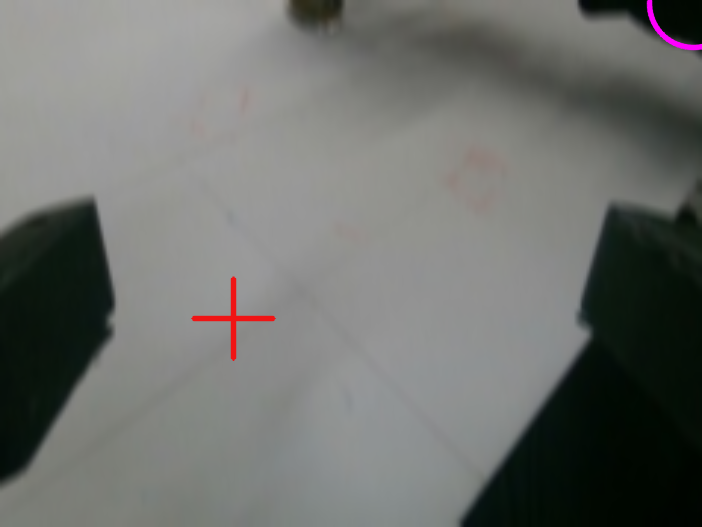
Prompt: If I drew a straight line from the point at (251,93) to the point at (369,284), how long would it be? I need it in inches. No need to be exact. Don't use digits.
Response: five inches

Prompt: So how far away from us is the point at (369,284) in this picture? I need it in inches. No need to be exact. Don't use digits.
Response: nine inches

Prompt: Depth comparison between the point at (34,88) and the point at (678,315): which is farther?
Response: the point at (34,88)

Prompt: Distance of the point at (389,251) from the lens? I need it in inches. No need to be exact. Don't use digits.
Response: nine inches

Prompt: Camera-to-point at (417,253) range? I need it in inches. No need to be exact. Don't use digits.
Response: ten inches

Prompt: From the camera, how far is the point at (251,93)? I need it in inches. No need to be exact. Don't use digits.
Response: eleven inches

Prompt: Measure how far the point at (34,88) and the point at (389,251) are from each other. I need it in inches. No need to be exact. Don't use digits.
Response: eight inches

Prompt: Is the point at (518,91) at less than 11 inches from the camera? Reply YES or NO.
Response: NO

